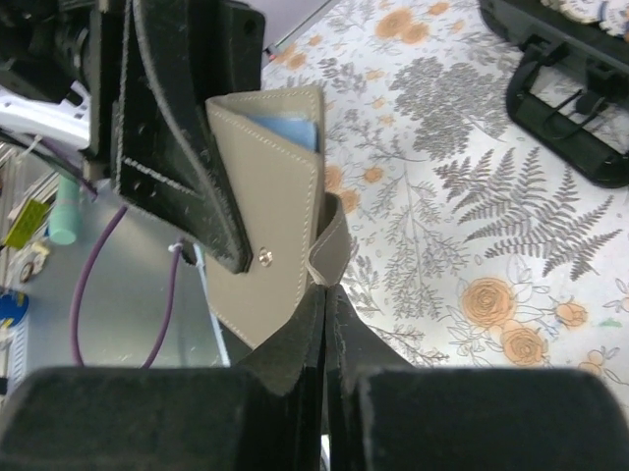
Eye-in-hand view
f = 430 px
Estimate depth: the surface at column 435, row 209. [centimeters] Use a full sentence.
The depth of the surface at column 435, row 209 is 37.8 cm.
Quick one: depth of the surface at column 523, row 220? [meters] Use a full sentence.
The distance between the lens and the surface at column 523, row 220 is 0.332 m.
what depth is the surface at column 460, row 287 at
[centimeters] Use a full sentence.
The camera is separated from the surface at column 460, row 287 by 33.8 cm.
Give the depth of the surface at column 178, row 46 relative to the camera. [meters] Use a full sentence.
From the lens, the surface at column 178, row 46 is about 0.181 m away.
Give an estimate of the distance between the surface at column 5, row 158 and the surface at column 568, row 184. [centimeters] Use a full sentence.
The vector from the surface at column 5, row 158 to the surface at column 568, row 184 has a length of 123.8 cm.
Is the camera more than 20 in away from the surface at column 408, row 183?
no
